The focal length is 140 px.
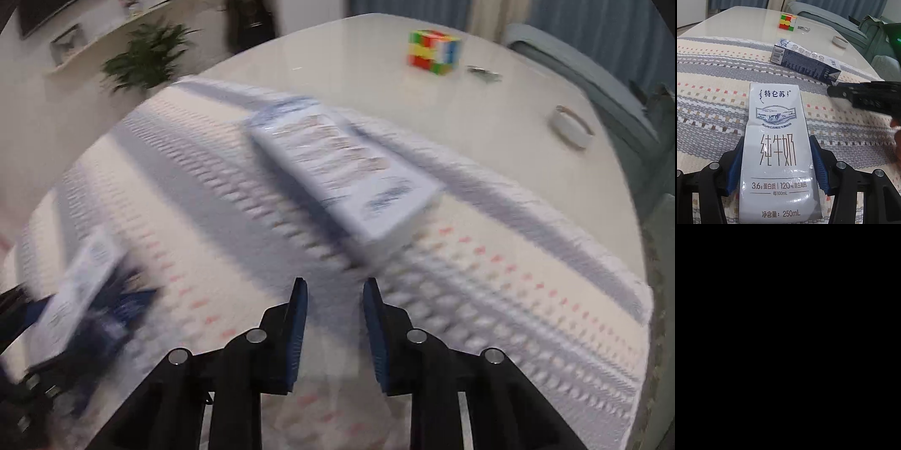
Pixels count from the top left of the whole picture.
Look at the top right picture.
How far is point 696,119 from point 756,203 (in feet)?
0.375

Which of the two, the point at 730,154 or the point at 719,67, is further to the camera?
the point at 719,67

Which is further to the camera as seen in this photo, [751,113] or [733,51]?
[733,51]

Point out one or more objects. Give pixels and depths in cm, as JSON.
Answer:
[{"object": "puzzle cube", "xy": [787, 22], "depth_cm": 41.0}, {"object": "white table", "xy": [745, 19], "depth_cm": 43.0}, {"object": "tape roll", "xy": [840, 41], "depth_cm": 45.8}, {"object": "striped cloth", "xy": [679, 109], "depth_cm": 12.7}, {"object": "milk carton", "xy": [777, 151], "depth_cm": 10.0}]

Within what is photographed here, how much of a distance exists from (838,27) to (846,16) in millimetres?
1226

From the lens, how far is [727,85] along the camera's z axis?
0.578 feet

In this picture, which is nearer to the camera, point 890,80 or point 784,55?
point 784,55

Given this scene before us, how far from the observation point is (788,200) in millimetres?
76

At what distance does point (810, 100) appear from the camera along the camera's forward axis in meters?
0.202

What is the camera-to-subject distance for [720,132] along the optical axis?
130 mm

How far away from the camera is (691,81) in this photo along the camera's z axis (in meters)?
0.161

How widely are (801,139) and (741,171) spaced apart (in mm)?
54

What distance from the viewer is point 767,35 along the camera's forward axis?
34.8cm

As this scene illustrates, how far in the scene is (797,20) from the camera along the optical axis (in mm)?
610

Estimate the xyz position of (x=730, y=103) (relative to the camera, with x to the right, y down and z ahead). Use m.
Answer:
(-0.072, -0.011, 0.158)

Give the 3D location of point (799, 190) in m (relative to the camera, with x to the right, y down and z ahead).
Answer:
(0.008, 0.054, 0.082)

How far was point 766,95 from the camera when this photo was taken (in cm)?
13.2

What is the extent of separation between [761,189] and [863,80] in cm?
36.1
